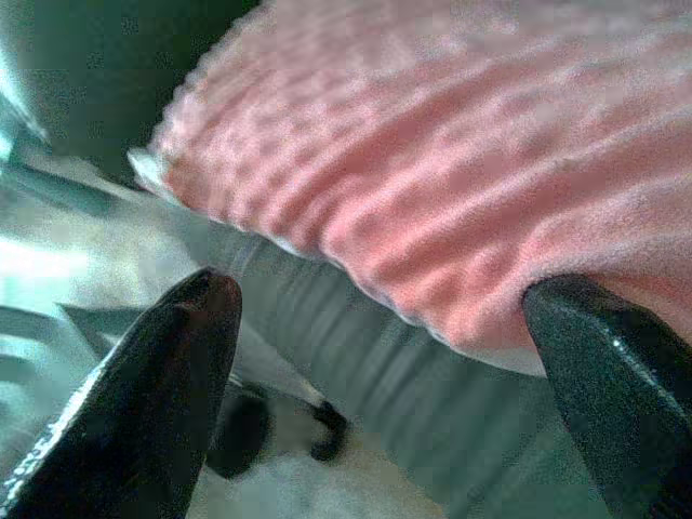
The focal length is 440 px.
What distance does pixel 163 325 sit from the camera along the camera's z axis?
71 mm

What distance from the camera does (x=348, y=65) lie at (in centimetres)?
20.9

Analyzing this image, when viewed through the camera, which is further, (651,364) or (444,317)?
(444,317)

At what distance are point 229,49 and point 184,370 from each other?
260mm

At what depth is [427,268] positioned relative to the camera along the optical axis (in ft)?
0.420

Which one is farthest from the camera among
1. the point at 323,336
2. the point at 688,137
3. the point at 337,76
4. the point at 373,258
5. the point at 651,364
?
the point at 323,336

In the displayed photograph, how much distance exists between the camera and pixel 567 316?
0.266 feet

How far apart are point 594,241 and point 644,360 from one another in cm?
3.8

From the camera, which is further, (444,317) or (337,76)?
(337,76)

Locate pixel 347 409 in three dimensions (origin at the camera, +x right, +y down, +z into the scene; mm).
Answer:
(1, 97, 276)

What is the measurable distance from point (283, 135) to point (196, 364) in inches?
5.60

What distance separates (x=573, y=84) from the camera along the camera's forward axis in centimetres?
13.5

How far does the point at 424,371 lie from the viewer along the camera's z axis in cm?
25.3

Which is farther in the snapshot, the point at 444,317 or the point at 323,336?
the point at 323,336

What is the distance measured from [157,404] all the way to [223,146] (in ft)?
0.607

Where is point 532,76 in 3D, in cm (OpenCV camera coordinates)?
(6.3, -6.1, 14.7)

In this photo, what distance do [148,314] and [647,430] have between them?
3.13 inches

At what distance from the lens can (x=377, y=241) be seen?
142 millimetres

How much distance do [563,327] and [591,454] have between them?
2.3 centimetres

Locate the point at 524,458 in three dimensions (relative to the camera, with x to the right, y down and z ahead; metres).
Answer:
(0.090, 0.103, 0.220)

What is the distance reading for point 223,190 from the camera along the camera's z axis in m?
0.214

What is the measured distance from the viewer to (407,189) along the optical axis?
0.463 ft

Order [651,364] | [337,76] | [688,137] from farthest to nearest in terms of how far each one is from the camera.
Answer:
[337,76] > [688,137] > [651,364]
